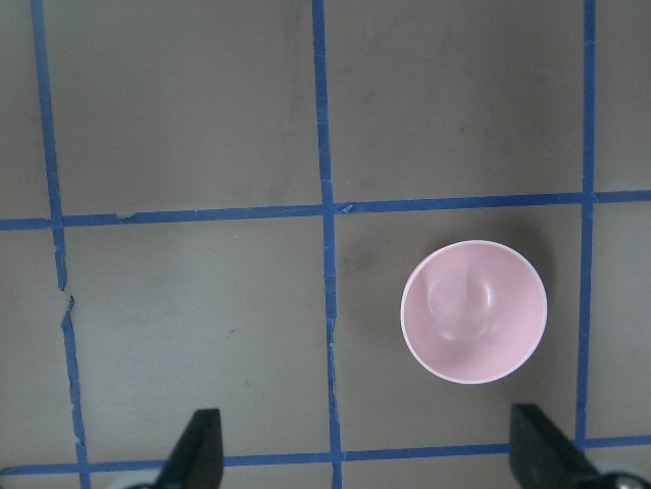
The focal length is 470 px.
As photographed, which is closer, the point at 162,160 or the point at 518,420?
the point at 518,420

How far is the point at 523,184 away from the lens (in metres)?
0.426

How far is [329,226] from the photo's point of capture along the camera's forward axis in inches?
16.85

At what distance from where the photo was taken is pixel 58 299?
0.433 meters

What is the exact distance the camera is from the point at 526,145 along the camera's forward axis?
421 millimetres

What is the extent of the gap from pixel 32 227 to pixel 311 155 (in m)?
0.259

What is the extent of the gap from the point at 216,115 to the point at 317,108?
0.291 ft

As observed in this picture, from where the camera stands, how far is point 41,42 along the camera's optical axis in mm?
407

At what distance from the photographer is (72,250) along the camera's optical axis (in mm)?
428

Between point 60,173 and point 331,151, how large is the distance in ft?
0.788

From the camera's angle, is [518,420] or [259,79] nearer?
[518,420]

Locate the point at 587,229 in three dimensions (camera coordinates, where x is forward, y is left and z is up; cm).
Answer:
(43.1, -23.9, 1.4)

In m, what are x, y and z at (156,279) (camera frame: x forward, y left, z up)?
(0.431, 0.154, -0.032)

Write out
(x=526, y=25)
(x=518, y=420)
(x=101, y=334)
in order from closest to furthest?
1. (x=518, y=420)
2. (x=526, y=25)
3. (x=101, y=334)

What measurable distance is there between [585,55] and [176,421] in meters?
0.497

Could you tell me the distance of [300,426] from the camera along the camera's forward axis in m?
0.449

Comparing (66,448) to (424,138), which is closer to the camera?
(424,138)

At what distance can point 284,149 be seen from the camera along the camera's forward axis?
0.420 metres

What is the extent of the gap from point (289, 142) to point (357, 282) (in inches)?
5.51

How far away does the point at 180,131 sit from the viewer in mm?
417

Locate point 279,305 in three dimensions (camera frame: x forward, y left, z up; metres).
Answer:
(0.436, 0.043, -0.056)

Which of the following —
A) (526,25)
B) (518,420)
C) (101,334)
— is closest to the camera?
(518,420)

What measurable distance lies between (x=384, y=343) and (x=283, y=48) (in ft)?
0.916
